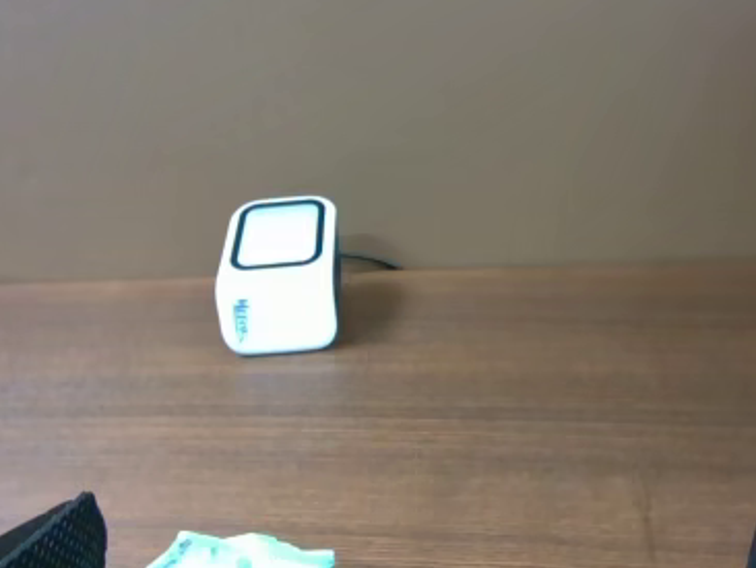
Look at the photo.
Input: Quick one: depth of the white barcode scanner located at (279,271)?
Output: 50.8 centimetres
Input: I'm about to grab the white barcode scanner located at (279,271). How wide is it?
Output: 9.4 centimetres
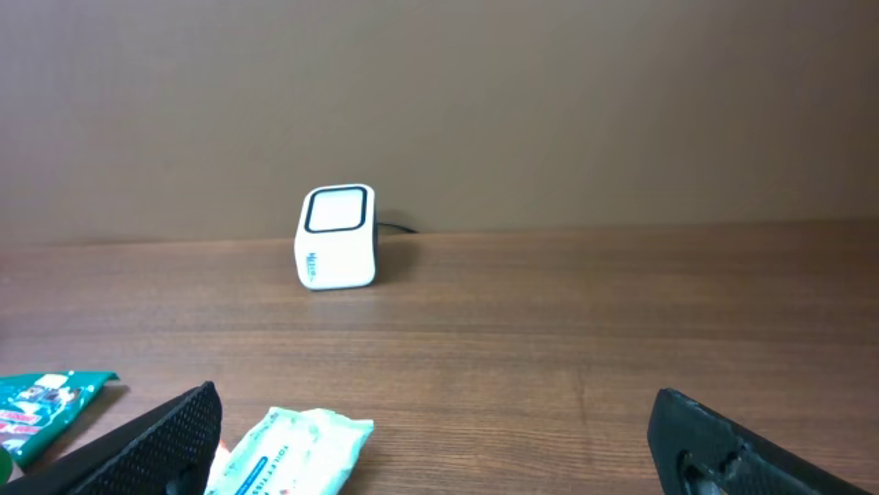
Input: Quick one: depth of the white barcode scanner located at (337,234)?
Output: 50.8 centimetres
